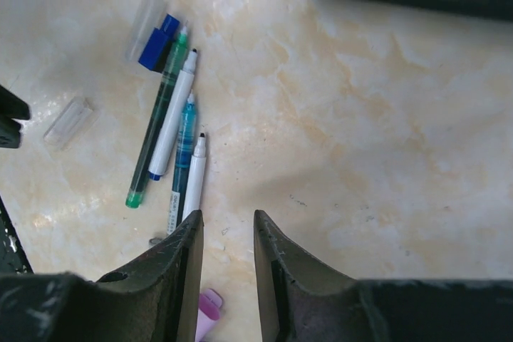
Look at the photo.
<question>How long is a straight line from the fingertips to the blue cap at column 156, row 50 in inches?</question>
<answer>4.2</answer>
<question>Approach-axis distance from fingertips to the thin white pen at column 198, row 159, please. Answer in inches.</question>
<answer>1.9</answer>
<question>Give the straight-line distance between the pink cap at column 211, row 299 and the tool tip. Answer in inches.</question>
<answer>3.5</answer>
<question>Looking at this frame, should the TCP go left to align with the thin white pen at column 198, row 159?</question>
<answer>yes</answer>
